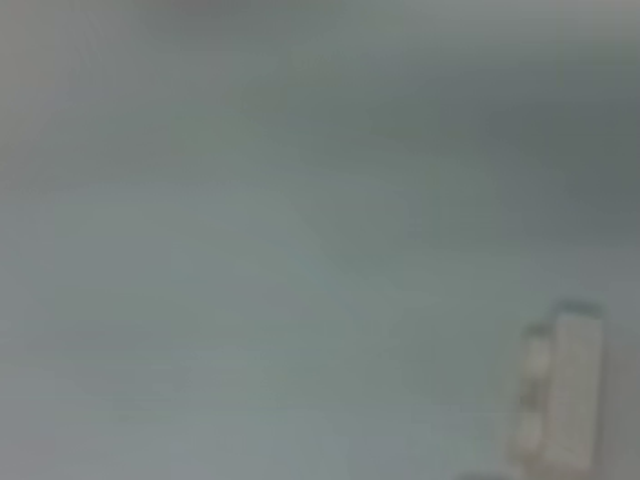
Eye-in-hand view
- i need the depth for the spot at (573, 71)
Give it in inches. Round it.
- That's 11 inches.
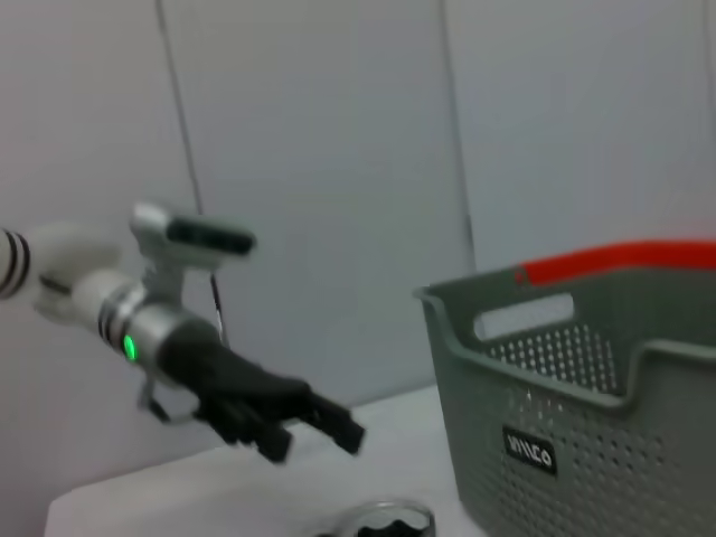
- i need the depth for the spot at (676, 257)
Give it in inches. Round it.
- That's 24 inches.
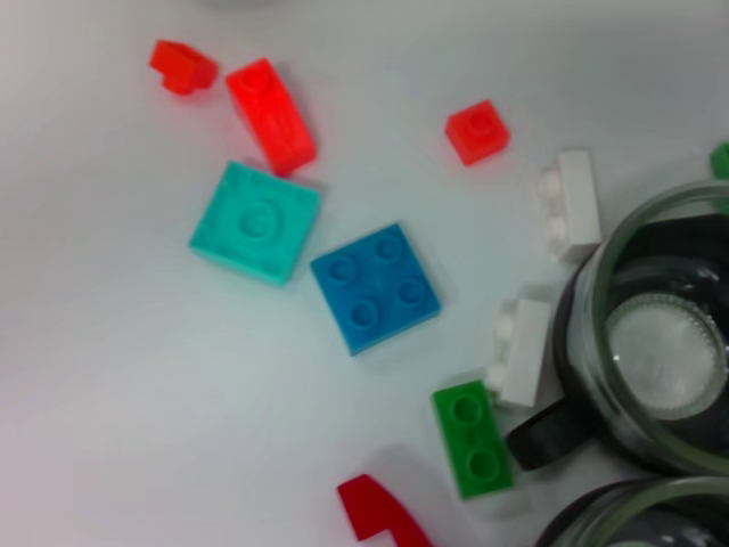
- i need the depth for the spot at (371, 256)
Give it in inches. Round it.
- That's 9 inches.
